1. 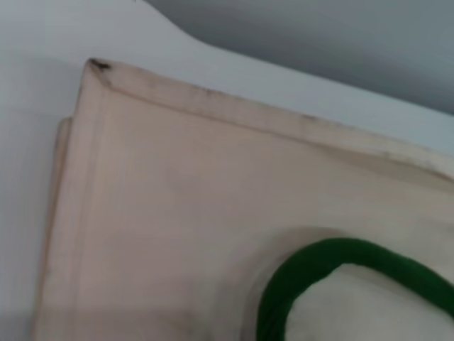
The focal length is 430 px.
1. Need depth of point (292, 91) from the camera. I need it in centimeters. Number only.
45.5
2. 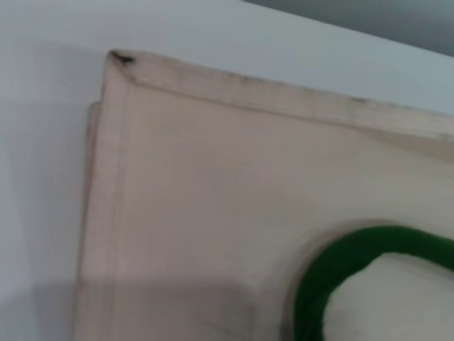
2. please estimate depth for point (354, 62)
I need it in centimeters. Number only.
44.8
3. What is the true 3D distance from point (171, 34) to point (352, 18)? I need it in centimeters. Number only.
23.2
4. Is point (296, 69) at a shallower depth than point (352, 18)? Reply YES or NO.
YES.
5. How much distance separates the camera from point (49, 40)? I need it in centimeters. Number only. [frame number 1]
35.8
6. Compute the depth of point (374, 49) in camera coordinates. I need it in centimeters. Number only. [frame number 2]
46.1
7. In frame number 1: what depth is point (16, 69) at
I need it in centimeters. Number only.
34.1
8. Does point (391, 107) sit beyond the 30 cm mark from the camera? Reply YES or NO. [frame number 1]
YES.
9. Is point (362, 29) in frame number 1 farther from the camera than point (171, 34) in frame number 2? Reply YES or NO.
YES.
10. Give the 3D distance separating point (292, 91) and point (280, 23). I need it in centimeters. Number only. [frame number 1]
6.9
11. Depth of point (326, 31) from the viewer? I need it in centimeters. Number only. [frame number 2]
44.5
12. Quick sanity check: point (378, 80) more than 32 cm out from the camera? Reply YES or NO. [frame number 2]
YES.
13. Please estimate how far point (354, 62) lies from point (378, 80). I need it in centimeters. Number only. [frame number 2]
3.1
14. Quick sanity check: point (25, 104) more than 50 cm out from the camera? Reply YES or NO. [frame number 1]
NO.
